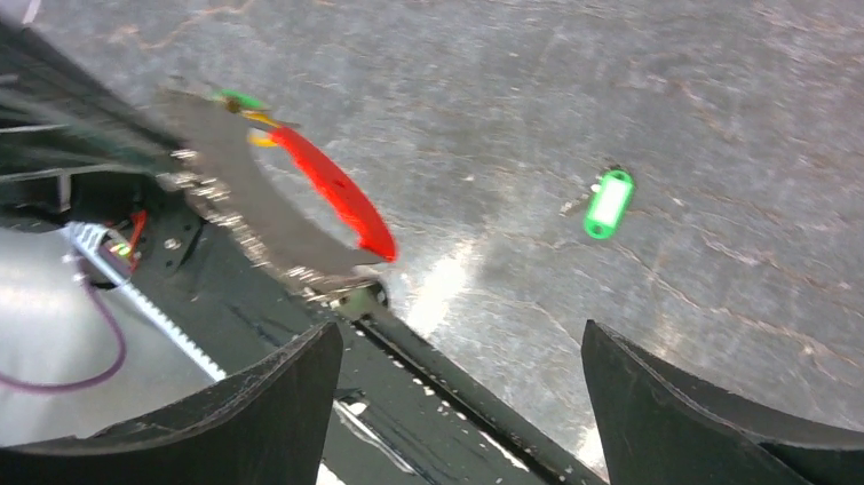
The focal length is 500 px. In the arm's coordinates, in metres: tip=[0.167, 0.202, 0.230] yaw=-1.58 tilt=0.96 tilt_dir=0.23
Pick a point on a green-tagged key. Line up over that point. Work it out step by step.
Green-tagged key: pixel (616, 193)
Spot straight below the gripper: (562, 308)
Gap right in the picture ≈ 0.039 m
Gap up in the picture ≈ 0.079 m
Picture right, in the arm's axes = (cos(yaw), sin(yaw)) = (cos(-1.58), sin(-1.58)) = (-0.009, -1.000)
Picture up, in the arm's axes = (-sin(yaw), cos(yaw)) = (1.000, -0.009)
Move = gap right × picture right + gap up × picture up = 0.039 × (-0.009, -1.000) + 0.079 × (1.000, -0.009) = (0.079, -0.040) m
Goal = tip + move = (0.167, 0.202) + (0.079, -0.040) = (0.246, 0.162) m
Distance to move = √(0.079² + (-0.040)²) = 0.089 m
Lined up to begin with (within 0.02 m)? 0.089 ≥ 0.02, so no
